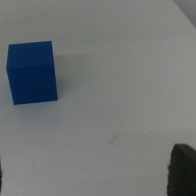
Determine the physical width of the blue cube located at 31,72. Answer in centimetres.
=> Around 5.0 cm, I'd say.
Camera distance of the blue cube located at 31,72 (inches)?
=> I'd say 13.0 in.
